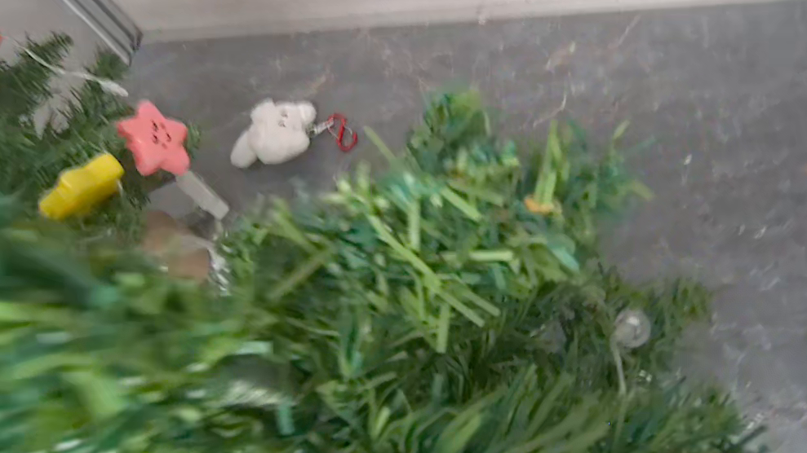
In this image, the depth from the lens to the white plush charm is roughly 568 millimeters.
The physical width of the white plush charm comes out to 76 millimeters.
